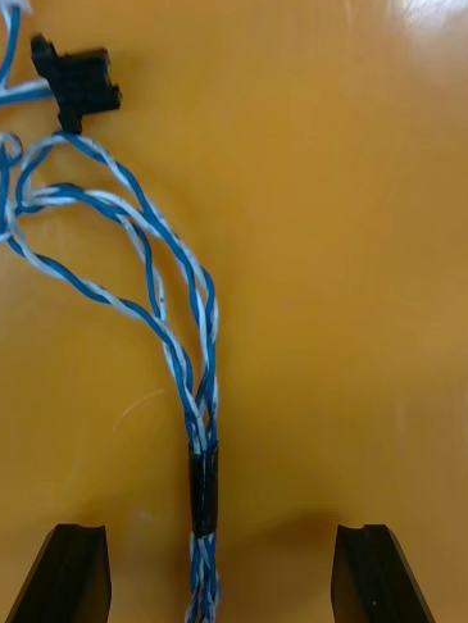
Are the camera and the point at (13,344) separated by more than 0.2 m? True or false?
False

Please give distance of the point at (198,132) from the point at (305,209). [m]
~0.023 m

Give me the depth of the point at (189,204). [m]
~0.088 m

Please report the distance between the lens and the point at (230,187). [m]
~0.087 m

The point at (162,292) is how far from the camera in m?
~0.091 m

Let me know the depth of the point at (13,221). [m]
~0.083 m

